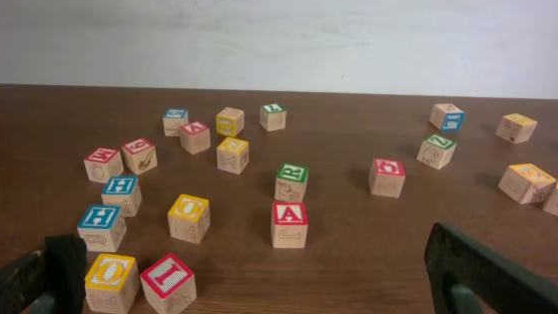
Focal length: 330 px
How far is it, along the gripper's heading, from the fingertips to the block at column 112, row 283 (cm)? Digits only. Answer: 9.4
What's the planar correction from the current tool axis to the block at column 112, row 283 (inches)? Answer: left by 3.8 and down by 5.1
